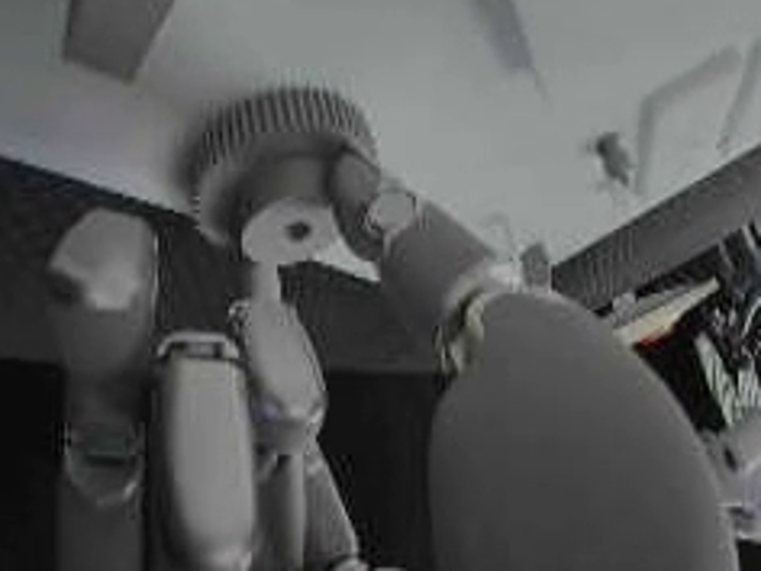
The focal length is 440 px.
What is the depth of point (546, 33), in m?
0.101
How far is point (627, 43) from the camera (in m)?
0.113
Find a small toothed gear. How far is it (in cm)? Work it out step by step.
Position in the image: (259, 166)
Opposite edges: (202, 133), (322, 189)
Span in the image = sqrt((322 - 202)**2 + (189 - 133)**2) = 132 px
True span ~ 3.6 cm
Distance from the camera = focal length * true span / span in the image = 440 * 3.6 / 132 = 12.0 cm
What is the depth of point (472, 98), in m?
0.137
